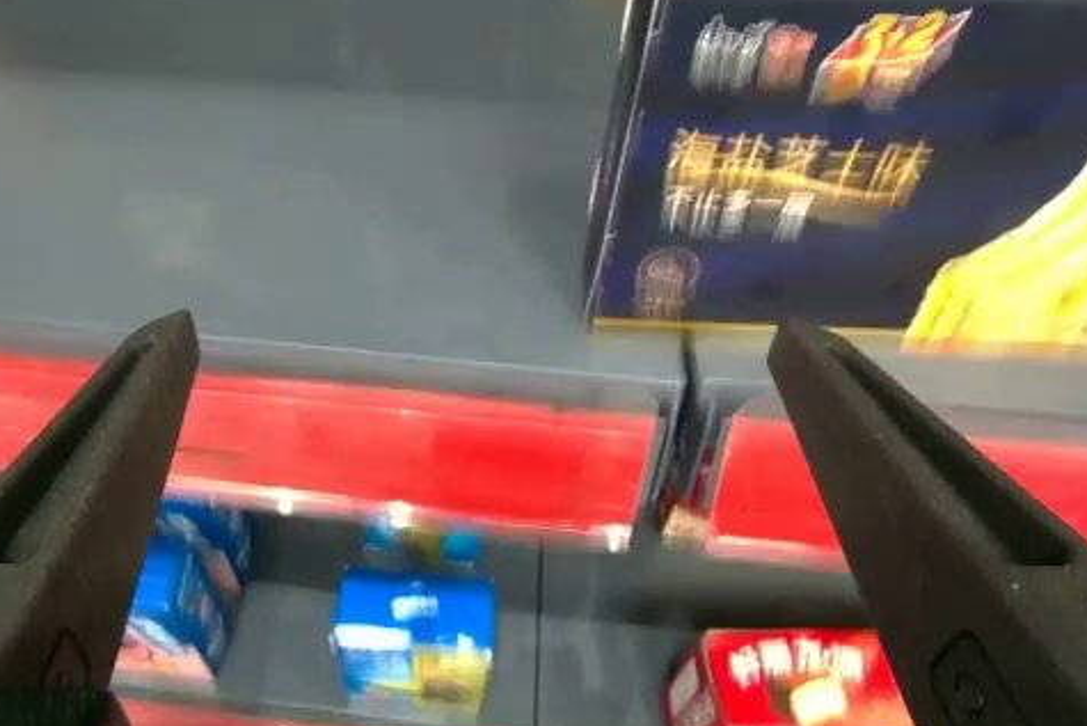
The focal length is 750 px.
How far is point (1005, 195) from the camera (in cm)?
17.4
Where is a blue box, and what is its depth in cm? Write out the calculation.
Pixel: (417, 617)
Edge pixels: (335, 629), (492, 646)
Size in pixels = √((492 - 335)² + (646 - 629)²) = 158 px
True size ≈ 9.1 cm
Distance from the camera = focal length · true size / size in pixels = 750 · 9.1 / 158 = 43.2 cm
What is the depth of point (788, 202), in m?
0.181
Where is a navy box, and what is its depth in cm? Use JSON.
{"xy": [868, 147], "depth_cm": 16.9}
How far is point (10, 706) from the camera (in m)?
0.061
